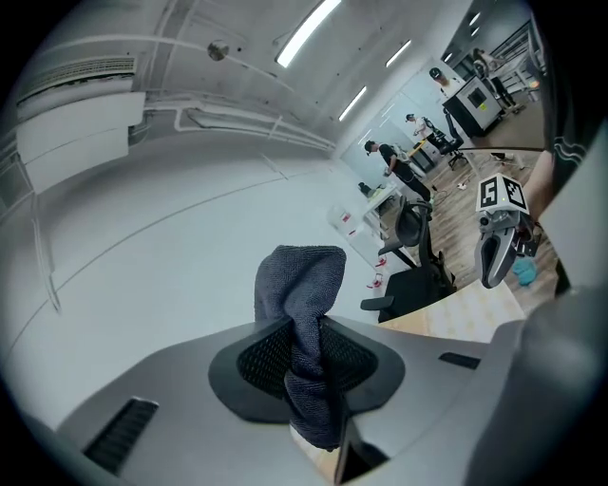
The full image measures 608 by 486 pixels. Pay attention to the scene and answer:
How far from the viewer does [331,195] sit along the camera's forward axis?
2730 millimetres

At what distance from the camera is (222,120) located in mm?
1127

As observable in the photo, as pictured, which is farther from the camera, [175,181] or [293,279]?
[175,181]

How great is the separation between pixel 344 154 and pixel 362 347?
5.775 meters

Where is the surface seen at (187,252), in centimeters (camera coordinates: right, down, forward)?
(-73.5, 5.9, 77.0)

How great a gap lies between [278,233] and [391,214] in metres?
3.902

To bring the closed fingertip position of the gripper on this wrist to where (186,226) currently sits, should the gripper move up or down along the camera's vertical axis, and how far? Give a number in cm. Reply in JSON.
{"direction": "up", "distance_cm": 17.8}

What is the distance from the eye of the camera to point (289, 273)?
100 mm

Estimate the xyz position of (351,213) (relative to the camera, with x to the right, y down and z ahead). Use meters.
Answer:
(1.000, -0.624, 2.785)

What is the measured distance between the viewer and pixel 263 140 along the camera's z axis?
8.626 ft

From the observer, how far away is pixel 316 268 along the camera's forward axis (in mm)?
102

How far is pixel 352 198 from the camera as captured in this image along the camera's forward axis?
3.510 metres

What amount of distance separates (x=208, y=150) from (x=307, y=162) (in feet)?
7.554

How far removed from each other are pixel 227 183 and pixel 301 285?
1608 millimetres

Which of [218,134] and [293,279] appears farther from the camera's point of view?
[218,134]

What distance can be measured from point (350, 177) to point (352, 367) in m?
5.782

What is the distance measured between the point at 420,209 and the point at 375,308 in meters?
0.619

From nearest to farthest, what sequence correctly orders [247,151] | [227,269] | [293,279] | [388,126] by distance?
[293,279], [227,269], [247,151], [388,126]

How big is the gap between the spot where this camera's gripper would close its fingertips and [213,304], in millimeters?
837

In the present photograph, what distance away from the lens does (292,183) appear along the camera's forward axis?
6.846 ft

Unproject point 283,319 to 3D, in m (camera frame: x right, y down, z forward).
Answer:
(-0.014, 0.054, 0.094)

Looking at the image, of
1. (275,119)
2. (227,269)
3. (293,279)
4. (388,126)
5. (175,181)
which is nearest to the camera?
(293,279)

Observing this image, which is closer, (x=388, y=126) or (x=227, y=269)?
(x=227, y=269)

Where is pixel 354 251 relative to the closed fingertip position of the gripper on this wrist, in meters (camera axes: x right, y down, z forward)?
(0.732, 0.051, 1.853)

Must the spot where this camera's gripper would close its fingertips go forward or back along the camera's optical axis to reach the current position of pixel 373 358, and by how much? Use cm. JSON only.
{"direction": "back", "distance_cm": 5.7}

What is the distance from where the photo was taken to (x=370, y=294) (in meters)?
1.511

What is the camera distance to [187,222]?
0.874 meters
